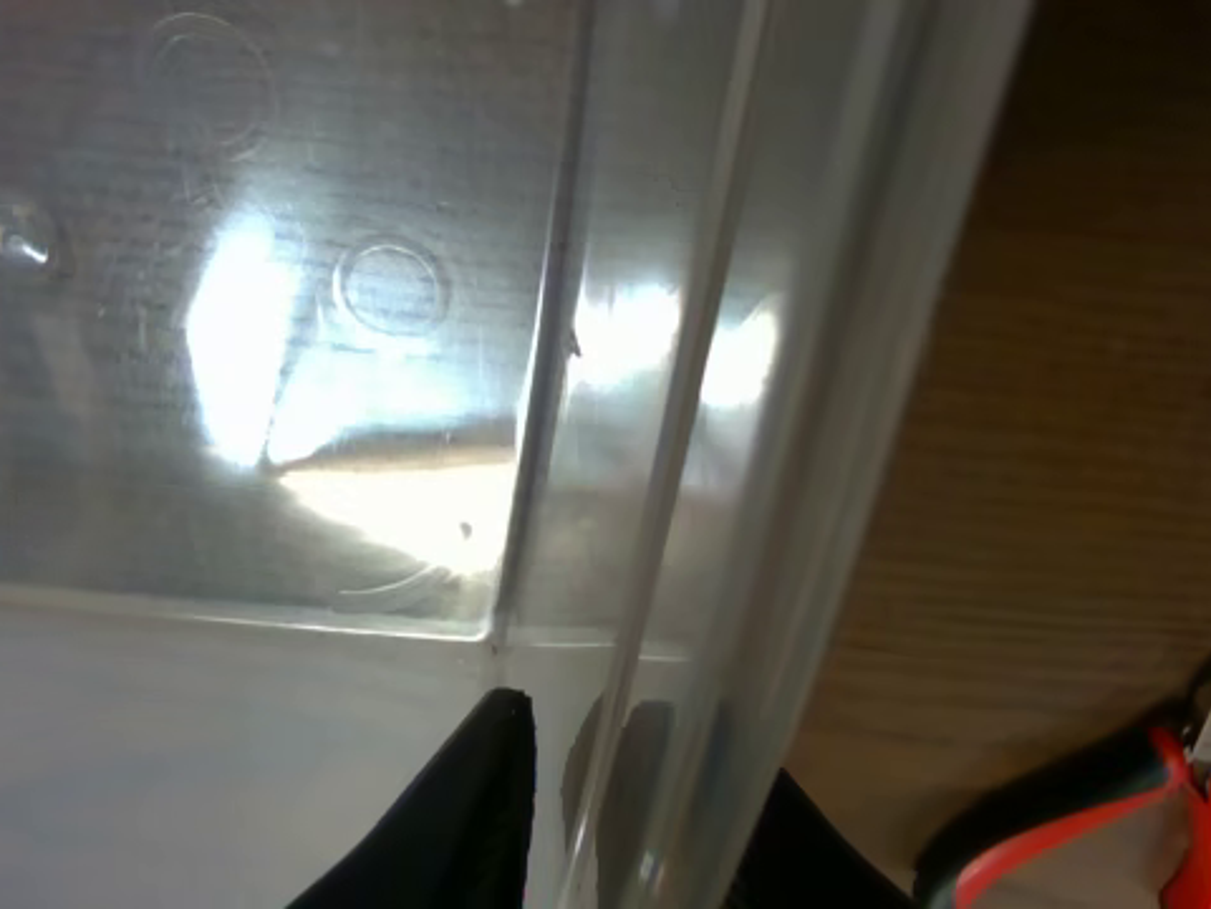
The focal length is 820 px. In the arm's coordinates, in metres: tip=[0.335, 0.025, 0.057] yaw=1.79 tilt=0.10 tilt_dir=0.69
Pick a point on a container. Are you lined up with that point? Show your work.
Container: at (359, 324)
Going straight down, the gripper lands at: (574, 446)
Offset right in the picture ≈ -0.037 m
Offset up in the picture ≈ 0.026 m
Picture right, in the arm's axes = (cos(yaw), sin(yaw)) = (cos(1.79), sin(1.79)) = (-0.217, 0.976)
Picture up, in the arm's axes = (-sin(yaw), cos(yaw)) = (-0.976, -0.217)
Move = offset right · picture right + offset up · picture up = -0.037 · (-0.217, 0.976) + 0.026 · (-0.976, -0.217) = (-0.017, -0.042) m
New position = tip + move = (0.335, 0.025) + (-0.017, -0.042) = (0.318, -0.017) m
Length of the move = √((-0.017)² + (-0.042)²) = 0.045 m
Lined up (within 0.02 m)? 0.045 ≥ 0.02, so no
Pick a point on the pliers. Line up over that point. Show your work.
Pliers: at (1179, 756)
Going straight down, the gripper lands at: (574, 446)
Offset right in the picture ≈ 0.142 m
Offset up in the picture ≈ -0.079 m
Picture right, in the arm's axes = (cos(yaw), sin(yaw)) = (cos(1.79), sin(1.79)) = (-0.217, 0.976)
Picture up, in the arm's axes = (-sin(yaw), cos(yaw)) = (-0.976, -0.217)
Move = offset right · picture right + offset up · picture up = 0.142 · (-0.217, 0.976) + (-0.079) · (-0.976, -0.217) = (0.046, 0.156) m
New position = tip + move = (0.335, 0.025) + (0.046, 0.156) = (0.381, 0.181) m
Length of the move = √(0.046² + 0.156²) = 0.163 m
Lined up to begin with (within 0.02 m)? 0.163 ≥ 0.02, so no
